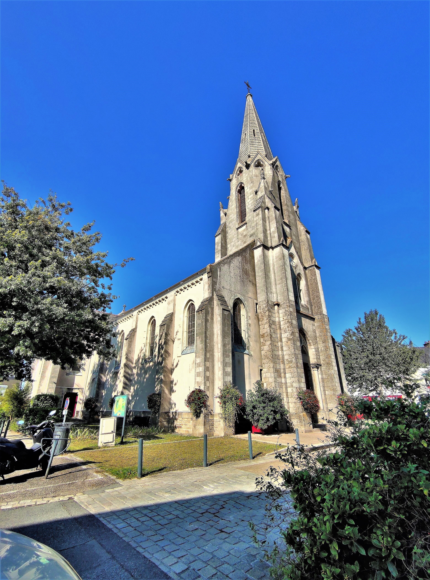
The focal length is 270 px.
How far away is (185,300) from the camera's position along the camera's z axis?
785 inches

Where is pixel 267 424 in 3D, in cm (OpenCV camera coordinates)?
(279, 716, 1426)

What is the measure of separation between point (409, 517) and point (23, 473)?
8792mm

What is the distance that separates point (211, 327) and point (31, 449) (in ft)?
34.8

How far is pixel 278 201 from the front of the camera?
2759 centimetres

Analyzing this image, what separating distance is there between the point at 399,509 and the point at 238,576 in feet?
7.12

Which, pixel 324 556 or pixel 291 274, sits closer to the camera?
pixel 324 556

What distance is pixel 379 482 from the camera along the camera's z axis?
203 centimetres

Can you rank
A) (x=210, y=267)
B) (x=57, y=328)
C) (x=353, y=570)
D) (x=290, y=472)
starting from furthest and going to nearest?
(x=210, y=267) → (x=57, y=328) → (x=290, y=472) → (x=353, y=570)

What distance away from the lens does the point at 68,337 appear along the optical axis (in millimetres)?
12445

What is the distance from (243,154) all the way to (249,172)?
453 centimetres

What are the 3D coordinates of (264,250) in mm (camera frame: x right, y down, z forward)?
(3924, -3133, 21266)

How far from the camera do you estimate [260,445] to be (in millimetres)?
11766

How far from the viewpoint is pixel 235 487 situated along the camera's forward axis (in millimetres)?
6125

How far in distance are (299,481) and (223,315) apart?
548 inches

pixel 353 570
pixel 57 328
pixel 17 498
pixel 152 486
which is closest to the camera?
pixel 353 570

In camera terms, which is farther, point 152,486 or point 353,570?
point 152,486

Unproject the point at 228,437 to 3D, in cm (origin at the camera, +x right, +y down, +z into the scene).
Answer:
(68, 765, 1387)

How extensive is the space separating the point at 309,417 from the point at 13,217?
2003 cm

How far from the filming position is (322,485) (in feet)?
7.30

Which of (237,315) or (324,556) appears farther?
(237,315)

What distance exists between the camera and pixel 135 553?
136 inches

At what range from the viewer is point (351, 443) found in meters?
2.73
